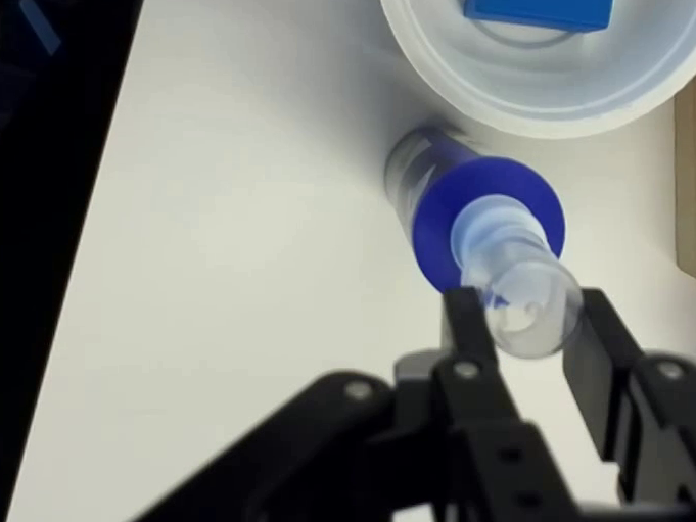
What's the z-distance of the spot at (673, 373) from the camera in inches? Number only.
4.9
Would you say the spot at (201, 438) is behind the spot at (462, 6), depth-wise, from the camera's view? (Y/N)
Y.
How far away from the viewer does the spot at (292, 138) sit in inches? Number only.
14.7
